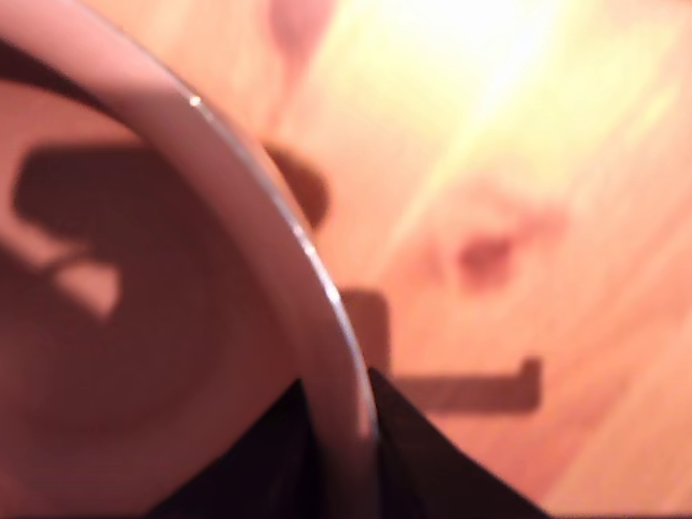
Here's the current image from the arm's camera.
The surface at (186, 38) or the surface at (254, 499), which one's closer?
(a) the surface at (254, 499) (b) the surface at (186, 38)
a
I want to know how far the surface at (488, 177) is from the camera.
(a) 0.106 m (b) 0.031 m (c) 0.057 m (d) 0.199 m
d
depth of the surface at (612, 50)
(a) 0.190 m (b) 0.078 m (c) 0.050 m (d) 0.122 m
a
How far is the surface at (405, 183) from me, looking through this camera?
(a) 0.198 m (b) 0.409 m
a
